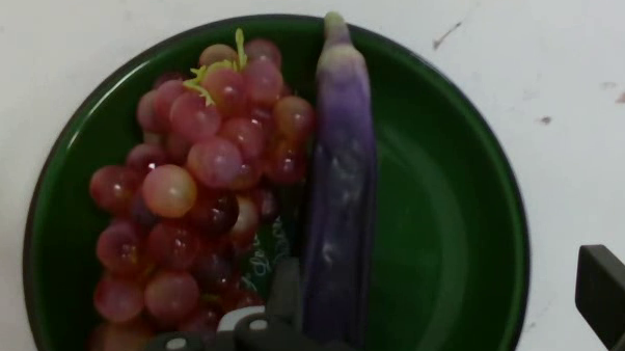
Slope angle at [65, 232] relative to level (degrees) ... 50
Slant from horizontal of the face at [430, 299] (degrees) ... 2
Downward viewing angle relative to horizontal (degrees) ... 72
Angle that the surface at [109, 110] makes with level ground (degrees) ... 56
